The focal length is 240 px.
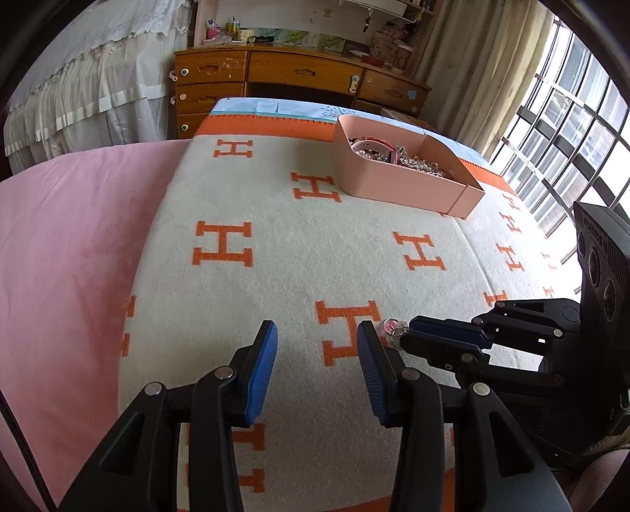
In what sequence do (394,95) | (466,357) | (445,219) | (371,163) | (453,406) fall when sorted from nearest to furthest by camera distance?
(453,406), (466,357), (371,163), (445,219), (394,95)

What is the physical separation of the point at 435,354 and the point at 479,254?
0.577 ft

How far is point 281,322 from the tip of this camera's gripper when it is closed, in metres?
0.029

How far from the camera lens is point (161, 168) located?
0.397 metres

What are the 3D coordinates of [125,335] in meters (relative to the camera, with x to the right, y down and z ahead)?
(-0.126, 0.046, 0.121)

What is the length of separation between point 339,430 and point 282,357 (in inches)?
2.26

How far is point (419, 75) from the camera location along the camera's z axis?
896 mm

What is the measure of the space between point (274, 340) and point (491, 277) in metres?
0.244

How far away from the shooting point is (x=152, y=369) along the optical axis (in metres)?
0.115

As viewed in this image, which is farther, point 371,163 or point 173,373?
point 371,163

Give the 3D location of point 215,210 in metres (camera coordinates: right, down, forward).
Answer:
(-0.085, -0.049, 0.194)

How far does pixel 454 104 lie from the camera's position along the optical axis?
0.742 meters

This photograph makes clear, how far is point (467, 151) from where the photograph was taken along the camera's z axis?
1.575 feet

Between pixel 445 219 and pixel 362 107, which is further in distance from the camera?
pixel 362 107

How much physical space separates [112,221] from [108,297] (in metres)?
0.151

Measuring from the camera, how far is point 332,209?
8.70 inches

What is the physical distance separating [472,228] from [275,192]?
0.245 metres

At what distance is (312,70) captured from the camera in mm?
777

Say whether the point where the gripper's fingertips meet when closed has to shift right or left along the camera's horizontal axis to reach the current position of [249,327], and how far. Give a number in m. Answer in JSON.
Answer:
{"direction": "left", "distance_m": 0.040}

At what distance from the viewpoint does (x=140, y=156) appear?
41.0 centimetres

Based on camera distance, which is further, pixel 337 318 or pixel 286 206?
pixel 286 206

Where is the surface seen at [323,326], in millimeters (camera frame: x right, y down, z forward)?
(6, 39, 155)

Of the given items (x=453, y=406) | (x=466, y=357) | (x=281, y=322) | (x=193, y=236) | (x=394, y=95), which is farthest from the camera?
(x=394, y=95)

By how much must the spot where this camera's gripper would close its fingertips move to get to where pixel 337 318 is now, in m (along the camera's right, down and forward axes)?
(0.016, -0.001, 0.030)

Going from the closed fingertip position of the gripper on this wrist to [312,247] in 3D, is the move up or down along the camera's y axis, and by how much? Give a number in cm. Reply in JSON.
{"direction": "up", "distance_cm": 5.0}

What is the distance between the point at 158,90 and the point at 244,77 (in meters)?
0.422

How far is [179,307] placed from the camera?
141 millimetres
